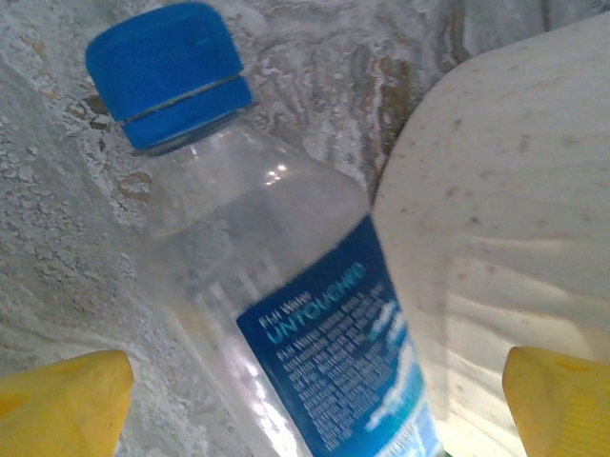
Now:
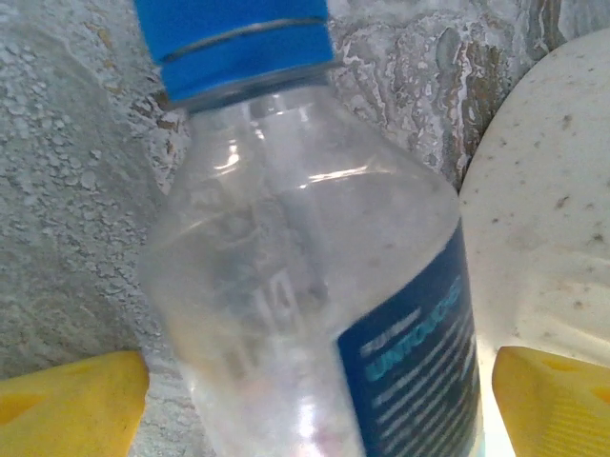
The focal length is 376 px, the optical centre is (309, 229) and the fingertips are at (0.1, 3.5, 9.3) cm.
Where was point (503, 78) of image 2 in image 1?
[415, 88]
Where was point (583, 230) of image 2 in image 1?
[465, 214]
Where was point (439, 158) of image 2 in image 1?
[358, 157]
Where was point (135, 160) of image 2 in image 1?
[70, 156]
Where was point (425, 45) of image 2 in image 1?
[340, 58]
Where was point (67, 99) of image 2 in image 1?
[4, 102]
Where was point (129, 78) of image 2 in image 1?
[63, 85]
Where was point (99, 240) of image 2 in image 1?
[37, 226]
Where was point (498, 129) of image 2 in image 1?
[409, 132]
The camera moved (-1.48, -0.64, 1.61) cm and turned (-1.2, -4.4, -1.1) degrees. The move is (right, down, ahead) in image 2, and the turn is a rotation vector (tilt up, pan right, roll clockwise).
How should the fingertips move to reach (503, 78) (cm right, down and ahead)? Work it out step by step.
In image 1: (415, 88)
Lens distortion: small
Without the rotation = (415, 88) rotated by (1.2, 4.4, 1.1) degrees = (451, 78)
Disparity in x = 451 − 503 = -52 px
Pixels from centre = 451 − 309 = 142 px
Depth = (focal length × move right − pixels from centre × move ahead) ÷ disparity = (376 × (-1.48) − 142 × 1.61) ÷ (-52) = (-556.48 − 228.62) ÷ (-52) = -785.1 ÷ (-52) = 15.1 cm
Right of the camera = (x − centre x) × depth ÷ focal length = (503 − 309) × 15.1 ÷ 376 = 7.8 cm
Down from the camera = (y − centre y) × depth ÷ focal length = (78 − 229) × 15.1 ÷ 376 = -6.1 cm
From the fingertips = (right, down, depth) − fingertips = (7.8, -6.1, 15.1) − (0.1, 3.5, 9.3) = (7.7, -9.6, 5.8) cm
Would closing now pinch that exact spot? no
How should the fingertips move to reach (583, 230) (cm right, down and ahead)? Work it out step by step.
In image 1: (465, 214)
Lens distortion: small
Without the rotation = (465, 214) rotated by (1.2, 4.4, 1.1) degrees = (501, 209)
Disparity in x = 501 − 583 = -82 px
Pixels from centre = 501 − 309 = 192 px
Depth = (focal length × move right − pixels from centre × move ahead) ÷ disparity = (376 × (-1.48) − 192 × 1.61) ÷ (-82) = (-556.48 − 309.12) ÷ (-82) = -865.6 ÷ (-82) = 10.6 cm
Right of the camera ≈ 7.9 cm
Down from the camera ≈ 0.1 cm
From the fingertips = (right, down, depth) − fingertips = (7.9, 0.1, 10.6) − (0.1, 3.5, 9.3) = (7.8, -3.4, 1.3) cm
Would closing now pinch that exact spot? no
